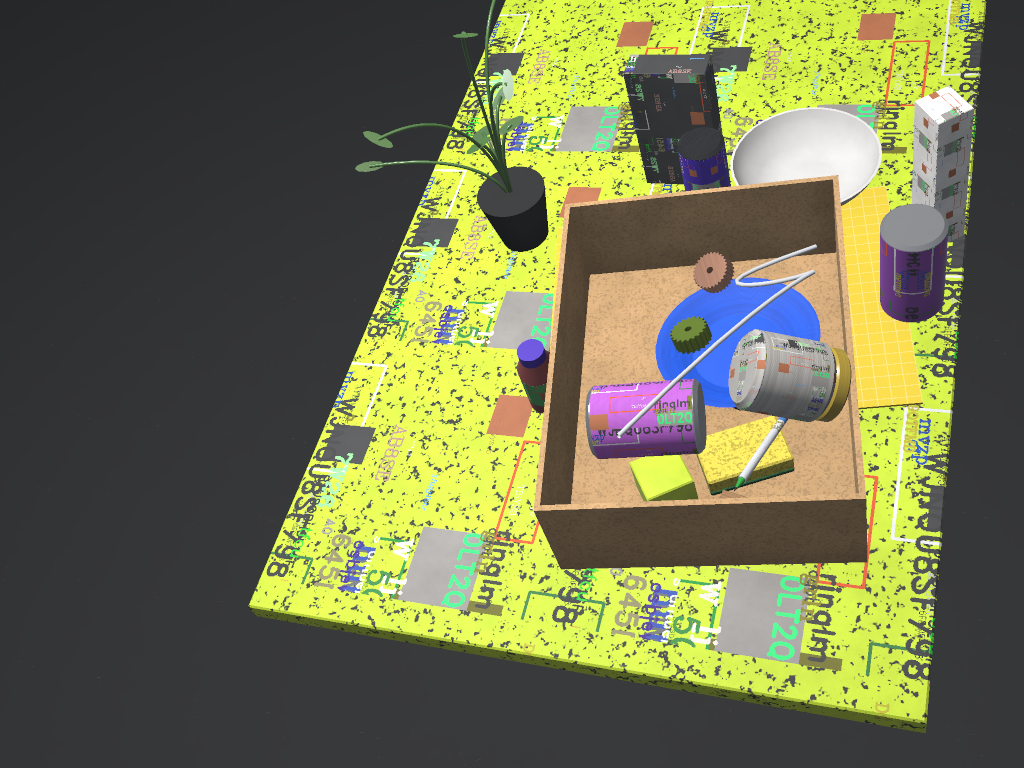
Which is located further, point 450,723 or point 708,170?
point 450,723

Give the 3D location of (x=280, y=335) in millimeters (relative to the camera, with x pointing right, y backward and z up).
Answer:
(-549, -2742, 115)

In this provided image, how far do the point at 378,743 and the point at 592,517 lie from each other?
1159 mm

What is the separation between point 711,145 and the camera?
1294mm

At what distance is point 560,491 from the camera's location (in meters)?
1.175

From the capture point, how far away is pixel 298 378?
2.646m

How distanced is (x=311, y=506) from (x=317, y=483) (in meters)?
0.030

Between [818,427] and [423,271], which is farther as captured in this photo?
[423,271]

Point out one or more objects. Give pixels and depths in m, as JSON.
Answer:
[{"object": "box", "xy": [669, 107], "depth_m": 1.362}, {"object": "gear", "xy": [713, 272], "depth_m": 1.283}]

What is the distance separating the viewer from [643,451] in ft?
3.718

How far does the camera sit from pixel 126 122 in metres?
3.429

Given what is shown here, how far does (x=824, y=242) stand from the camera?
1317mm

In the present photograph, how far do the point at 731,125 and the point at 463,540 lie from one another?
2.176 ft

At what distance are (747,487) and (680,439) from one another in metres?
0.113

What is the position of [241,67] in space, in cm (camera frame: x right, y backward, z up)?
(-80.7, -344.8, 94.4)

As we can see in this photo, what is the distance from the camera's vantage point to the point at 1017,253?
2352 millimetres

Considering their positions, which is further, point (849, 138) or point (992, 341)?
point (992, 341)

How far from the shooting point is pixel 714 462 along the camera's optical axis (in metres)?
1.174
